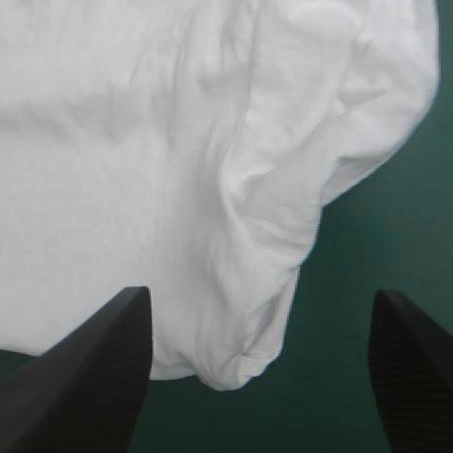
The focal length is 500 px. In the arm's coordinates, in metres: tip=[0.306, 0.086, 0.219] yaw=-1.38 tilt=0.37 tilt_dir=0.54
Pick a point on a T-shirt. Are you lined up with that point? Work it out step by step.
T-shirt: pixel (277, 217)
Where the gripper would land: (290, 252)
Gap right in the image ≈ -0.006 m
Gap up in the image ≈ 0.017 m
Image right, in the arm's axes = (cos(yaw), sin(yaw)) = (cos(-1.38), sin(-1.38)) = (0.190, -0.982)
Image up, in the arm's axes = (-sin(yaw), cos(yaw)) = (0.982, 0.190)
Move = gap right * image right + gap up * image up = -0.006 * (0.190, -0.982) + 0.017 * (0.982, 0.190) = (0.016, 0.009) m
New position = tip + move = (0.306, 0.086) + (0.016, 0.009) = (0.322, 0.095) m
Length of the move = sqrt(0.016^2 + 0.009^2) = 0.018 m
Lined up (within 0.02 m)? 0.018 < 0.02, so yes
